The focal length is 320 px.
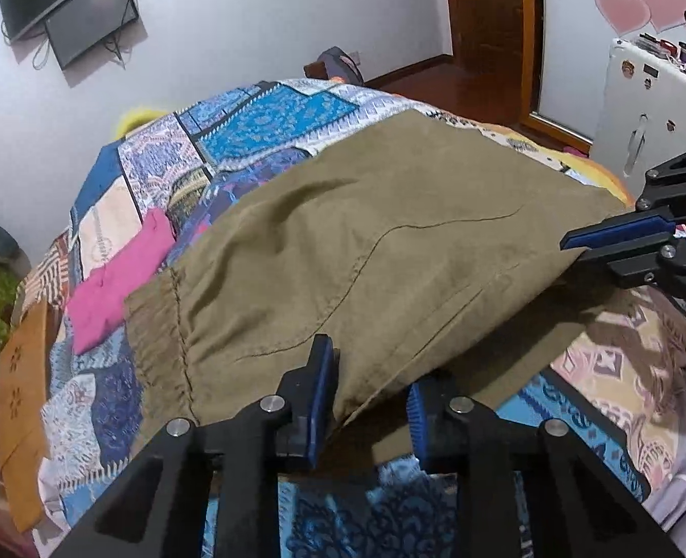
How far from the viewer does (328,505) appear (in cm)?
11.5

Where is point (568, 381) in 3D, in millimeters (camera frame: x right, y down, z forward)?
(106, 51, 117)

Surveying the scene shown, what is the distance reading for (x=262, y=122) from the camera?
1.661 ft

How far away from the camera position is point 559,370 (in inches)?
4.78

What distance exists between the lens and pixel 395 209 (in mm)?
213

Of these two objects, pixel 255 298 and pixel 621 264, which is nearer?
pixel 621 264

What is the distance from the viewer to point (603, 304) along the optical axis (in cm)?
13.9

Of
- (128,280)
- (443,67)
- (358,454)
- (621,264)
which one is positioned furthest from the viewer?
(443,67)

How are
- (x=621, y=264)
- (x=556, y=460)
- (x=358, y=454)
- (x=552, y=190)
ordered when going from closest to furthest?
1. (x=556, y=460)
2. (x=621, y=264)
3. (x=358, y=454)
4. (x=552, y=190)

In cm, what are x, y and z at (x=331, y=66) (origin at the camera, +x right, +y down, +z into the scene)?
(-7.9, -108.7, 135.3)

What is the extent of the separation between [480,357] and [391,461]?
0.063 meters

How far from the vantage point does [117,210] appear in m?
0.506

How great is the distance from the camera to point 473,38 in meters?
1.557

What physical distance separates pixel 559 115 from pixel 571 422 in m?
1.475

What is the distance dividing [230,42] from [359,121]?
127.0cm

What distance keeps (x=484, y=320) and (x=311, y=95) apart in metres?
0.560

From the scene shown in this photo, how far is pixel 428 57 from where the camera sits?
6.130ft

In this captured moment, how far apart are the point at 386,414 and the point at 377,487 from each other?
0.034 m

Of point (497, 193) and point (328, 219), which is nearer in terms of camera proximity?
point (328, 219)

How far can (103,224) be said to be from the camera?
49.6 centimetres

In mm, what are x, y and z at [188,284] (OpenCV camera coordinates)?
(-102, 5, 192)

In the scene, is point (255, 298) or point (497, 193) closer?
point (255, 298)

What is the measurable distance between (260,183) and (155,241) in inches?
7.86
